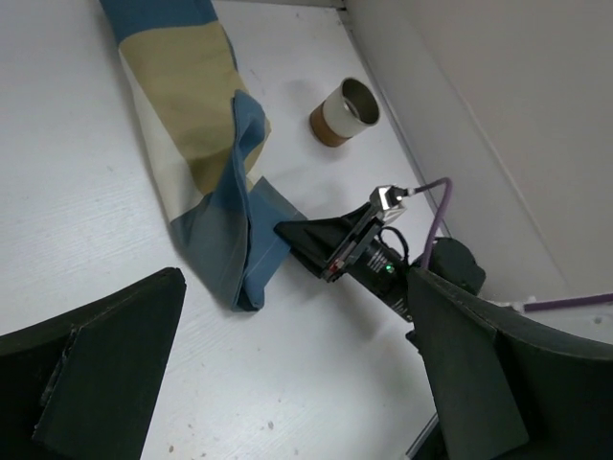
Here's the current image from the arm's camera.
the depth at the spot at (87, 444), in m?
0.087 m.
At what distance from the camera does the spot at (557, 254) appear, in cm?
67.7 cm.
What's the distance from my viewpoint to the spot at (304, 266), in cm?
49.6 cm.
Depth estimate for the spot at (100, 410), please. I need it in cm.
9.1 cm.
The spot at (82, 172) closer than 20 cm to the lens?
No.
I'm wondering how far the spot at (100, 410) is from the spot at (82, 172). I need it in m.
0.341 m.
